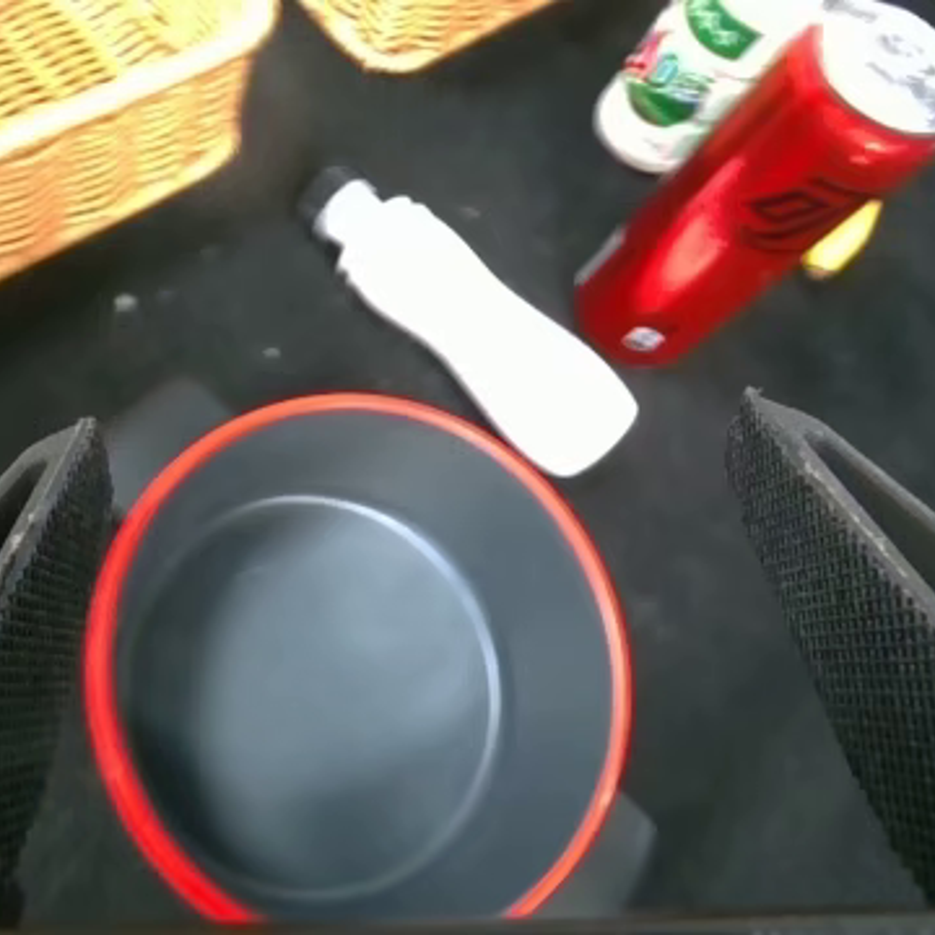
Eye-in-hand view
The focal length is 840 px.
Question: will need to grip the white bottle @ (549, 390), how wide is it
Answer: 36 millimetres.

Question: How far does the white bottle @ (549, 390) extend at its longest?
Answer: 146 millimetres.

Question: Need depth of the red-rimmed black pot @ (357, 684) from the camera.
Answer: 281 millimetres.

